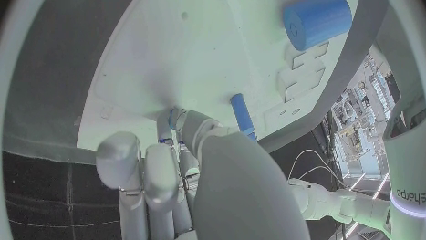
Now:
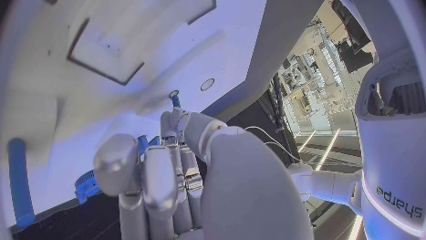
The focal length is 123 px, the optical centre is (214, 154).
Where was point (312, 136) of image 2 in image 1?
[361, 179]
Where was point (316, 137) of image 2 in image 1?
[364, 181]
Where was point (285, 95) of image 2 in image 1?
[336, 130]
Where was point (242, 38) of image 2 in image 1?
[316, 90]
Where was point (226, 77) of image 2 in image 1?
[302, 109]
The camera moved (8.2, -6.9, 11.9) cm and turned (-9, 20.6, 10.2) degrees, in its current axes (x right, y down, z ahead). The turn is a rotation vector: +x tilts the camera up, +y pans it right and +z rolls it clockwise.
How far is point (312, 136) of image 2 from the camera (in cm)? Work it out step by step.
In image 1: (361, 179)
Lens distortion: too large to triangulate
Estimated depth ~ 369.1 cm
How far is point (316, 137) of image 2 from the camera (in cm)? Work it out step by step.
In image 1: (364, 181)
Lens distortion: too large to triangulate
Estimated depth ~ 354.2 cm
